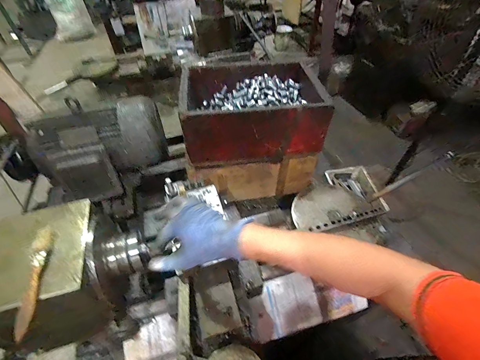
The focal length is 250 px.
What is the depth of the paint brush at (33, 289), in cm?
33.8
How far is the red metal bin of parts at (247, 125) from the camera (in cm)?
68.5
